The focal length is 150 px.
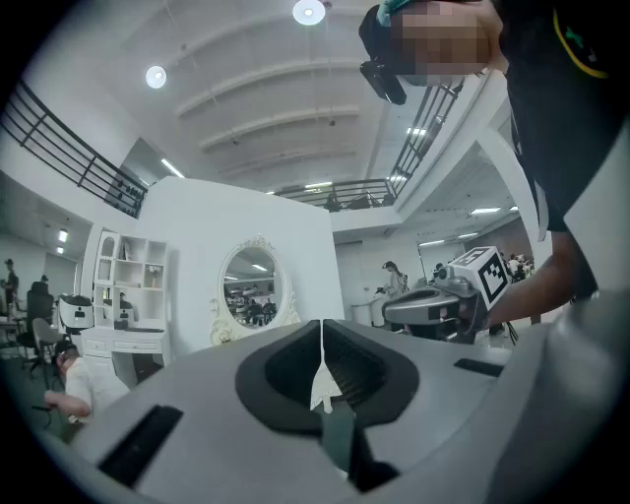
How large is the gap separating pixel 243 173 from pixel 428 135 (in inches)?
235.00

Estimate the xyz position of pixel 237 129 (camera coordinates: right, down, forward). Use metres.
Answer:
(-2.379, -3.650, 3.505)

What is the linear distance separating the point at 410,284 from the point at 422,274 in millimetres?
599

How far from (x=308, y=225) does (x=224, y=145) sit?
4890 mm

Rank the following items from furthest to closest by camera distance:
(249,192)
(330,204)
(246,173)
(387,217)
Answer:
(246,173)
(330,204)
(387,217)
(249,192)

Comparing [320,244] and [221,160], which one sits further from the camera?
[221,160]

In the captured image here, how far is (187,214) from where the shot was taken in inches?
68.95

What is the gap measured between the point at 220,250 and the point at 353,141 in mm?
5431

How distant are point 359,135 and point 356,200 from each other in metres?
2.861

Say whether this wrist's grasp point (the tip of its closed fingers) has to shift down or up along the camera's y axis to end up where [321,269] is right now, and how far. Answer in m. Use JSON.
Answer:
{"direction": "down", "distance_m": 0.150}

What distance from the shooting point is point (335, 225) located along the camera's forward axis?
3.146m

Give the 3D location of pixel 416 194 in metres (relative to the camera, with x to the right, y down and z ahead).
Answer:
(1.827, -0.981, 2.294)

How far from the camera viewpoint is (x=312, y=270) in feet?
4.715

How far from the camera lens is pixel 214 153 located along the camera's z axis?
401.1 cm

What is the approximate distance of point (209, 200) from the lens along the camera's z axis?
1.815 m

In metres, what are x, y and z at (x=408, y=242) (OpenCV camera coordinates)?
(2.984, -0.193, 4.350)

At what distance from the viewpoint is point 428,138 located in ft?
5.791

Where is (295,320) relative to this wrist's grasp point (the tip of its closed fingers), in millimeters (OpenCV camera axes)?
(-160, 500, 960)

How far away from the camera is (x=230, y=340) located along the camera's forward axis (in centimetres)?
73.1

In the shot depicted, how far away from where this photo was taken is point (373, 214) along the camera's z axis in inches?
123.20

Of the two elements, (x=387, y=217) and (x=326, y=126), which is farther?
(x=326, y=126)

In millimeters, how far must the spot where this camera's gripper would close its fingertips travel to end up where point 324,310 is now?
1318

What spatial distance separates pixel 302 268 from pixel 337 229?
188.1cm

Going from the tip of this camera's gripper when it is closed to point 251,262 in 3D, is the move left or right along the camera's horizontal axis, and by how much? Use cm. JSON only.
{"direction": "left", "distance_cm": 49.3}

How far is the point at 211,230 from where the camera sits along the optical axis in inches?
64.55

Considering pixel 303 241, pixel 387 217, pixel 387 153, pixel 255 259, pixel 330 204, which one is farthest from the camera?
pixel 387 153

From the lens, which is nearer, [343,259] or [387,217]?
[387,217]
